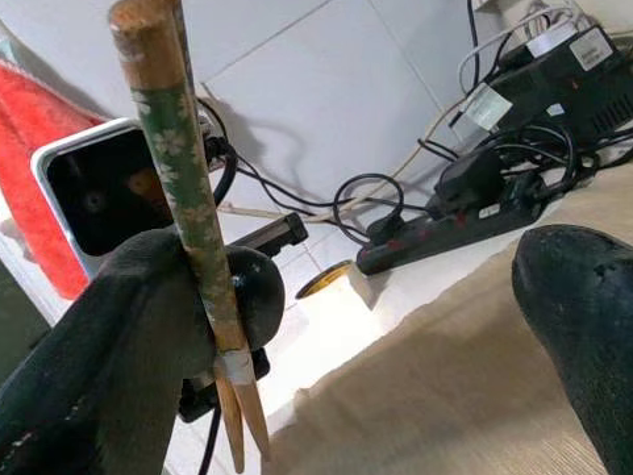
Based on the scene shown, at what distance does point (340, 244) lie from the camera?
76.4 cm

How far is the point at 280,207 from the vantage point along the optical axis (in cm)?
75.1

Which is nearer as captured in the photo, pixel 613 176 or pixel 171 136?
pixel 171 136

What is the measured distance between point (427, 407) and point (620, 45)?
1.644ft

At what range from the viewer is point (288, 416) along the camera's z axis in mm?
451

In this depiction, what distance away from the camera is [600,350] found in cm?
7.6

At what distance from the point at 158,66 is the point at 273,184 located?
68.0 cm

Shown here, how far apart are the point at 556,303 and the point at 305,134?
2.221ft

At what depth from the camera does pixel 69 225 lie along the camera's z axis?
0.21m

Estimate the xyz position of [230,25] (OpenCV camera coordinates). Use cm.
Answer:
(-11.9, -29.6, 71.9)

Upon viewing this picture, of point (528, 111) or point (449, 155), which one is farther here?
point (449, 155)

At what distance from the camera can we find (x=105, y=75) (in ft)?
2.34

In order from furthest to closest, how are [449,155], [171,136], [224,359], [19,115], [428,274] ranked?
[449,155] > [19,115] > [428,274] > [224,359] > [171,136]

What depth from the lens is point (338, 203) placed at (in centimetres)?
75.3

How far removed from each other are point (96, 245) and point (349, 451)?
21.4 centimetres

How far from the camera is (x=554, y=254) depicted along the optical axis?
8.6 centimetres

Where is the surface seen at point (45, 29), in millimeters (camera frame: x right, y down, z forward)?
(-368, -282, 697)

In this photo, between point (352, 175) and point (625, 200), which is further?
point (352, 175)

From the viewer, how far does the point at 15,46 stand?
69.3 centimetres

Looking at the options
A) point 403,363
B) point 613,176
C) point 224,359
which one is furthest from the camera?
point 613,176

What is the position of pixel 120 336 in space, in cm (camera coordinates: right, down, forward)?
(-2.5, 1.2, 6.7)

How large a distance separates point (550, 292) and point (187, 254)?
0.203 ft
